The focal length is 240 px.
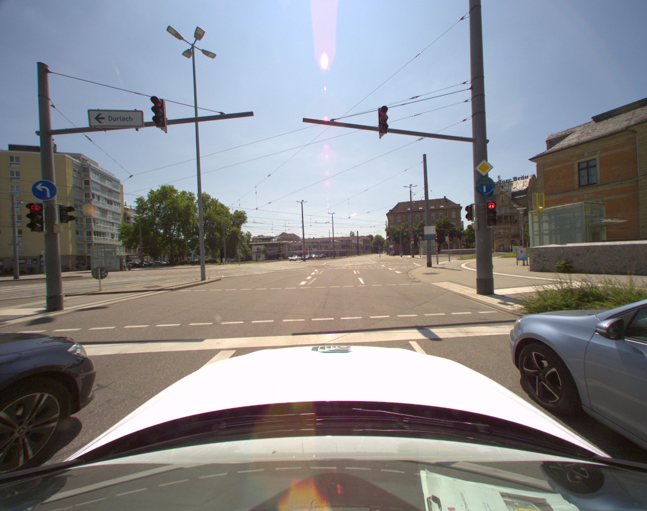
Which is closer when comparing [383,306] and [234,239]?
[383,306]

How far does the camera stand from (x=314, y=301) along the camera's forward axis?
7.89m

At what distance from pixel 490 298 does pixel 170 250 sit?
70.5 metres

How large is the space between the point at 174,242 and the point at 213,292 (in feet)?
191

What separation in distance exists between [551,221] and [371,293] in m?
18.8

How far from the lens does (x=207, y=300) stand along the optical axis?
854cm

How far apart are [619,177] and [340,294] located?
29465mm

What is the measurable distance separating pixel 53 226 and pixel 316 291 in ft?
211

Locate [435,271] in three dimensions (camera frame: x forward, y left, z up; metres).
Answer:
(17.38, -7.73, -1.24)

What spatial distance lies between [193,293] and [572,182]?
34.4m

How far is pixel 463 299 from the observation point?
778 cm

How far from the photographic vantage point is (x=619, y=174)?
70.7 feet

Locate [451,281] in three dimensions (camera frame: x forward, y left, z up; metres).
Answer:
(12.15, -6.21, -1.36)

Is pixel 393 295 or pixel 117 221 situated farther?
pixel 117 221

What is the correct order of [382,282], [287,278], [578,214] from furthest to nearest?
[578,214]
[287,278]
[382,282]

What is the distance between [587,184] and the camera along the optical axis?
2343 cm

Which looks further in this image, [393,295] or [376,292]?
[376,292]

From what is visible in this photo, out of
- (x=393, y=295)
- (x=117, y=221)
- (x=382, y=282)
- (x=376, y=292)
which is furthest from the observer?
(x=117, y=221)

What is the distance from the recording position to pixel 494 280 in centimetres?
1112

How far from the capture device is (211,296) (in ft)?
31.2

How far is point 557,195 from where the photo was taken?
25.3 metres

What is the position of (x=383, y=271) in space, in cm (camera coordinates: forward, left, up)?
(1943, -445, -140)

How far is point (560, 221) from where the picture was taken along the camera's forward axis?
1833 cm
